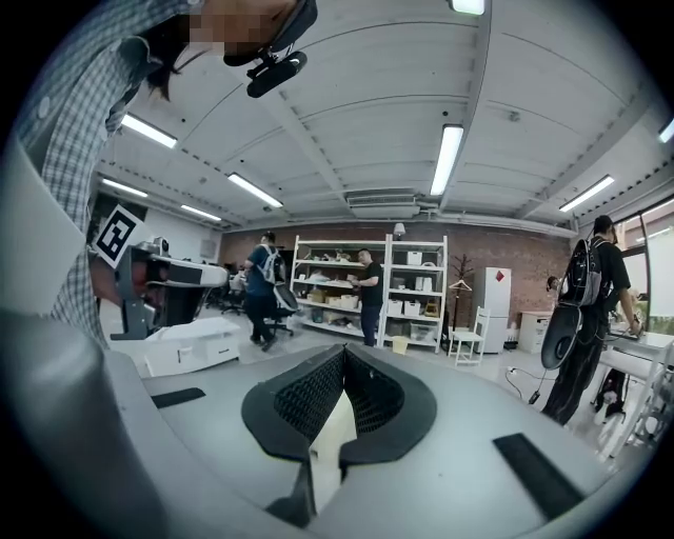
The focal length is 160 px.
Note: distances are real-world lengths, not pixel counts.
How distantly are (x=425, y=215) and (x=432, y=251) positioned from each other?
0.764m

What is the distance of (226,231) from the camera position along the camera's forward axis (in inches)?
208.77

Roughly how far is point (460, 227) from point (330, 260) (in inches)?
111.69

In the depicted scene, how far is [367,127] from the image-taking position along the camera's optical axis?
1507 millimetres

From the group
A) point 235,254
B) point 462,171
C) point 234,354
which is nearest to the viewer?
point 234,354

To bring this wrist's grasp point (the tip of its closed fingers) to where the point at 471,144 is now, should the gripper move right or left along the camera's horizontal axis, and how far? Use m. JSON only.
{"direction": "right", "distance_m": 1.557}

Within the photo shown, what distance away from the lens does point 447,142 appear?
114.9cm

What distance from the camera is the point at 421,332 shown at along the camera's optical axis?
240.1 centimetres

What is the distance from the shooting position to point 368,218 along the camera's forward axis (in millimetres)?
3483

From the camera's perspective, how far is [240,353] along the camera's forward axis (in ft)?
5.592

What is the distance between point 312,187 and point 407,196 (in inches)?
72.31

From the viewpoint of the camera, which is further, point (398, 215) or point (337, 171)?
point (398, 215)

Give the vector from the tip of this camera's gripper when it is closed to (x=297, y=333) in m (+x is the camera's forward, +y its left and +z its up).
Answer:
(2.758, 0.906, -1.166)

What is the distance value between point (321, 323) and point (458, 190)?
3.624m

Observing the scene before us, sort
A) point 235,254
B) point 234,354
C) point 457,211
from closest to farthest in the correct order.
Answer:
point 234,354
point 457,211
point 235,254

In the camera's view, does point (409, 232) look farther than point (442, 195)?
Yes

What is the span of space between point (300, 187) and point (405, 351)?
11.908ft

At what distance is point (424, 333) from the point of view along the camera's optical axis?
2.381 meters

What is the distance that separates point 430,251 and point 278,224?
4.052 metres

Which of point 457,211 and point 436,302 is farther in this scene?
point 457,211

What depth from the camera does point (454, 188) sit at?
7.632 ft

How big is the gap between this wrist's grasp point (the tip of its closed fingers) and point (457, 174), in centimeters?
272.2

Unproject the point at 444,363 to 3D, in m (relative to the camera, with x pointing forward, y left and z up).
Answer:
(1.896, -1.445, -1.368)

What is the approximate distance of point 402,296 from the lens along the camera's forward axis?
120.92 inches

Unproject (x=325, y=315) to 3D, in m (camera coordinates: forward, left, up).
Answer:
(3.217, 0.399, -0.949)

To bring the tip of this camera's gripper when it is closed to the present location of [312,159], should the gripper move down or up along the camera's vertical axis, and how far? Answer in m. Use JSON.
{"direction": "up", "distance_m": 1.547}

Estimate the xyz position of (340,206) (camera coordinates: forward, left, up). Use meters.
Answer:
(3.715, 0.110, 1.525)
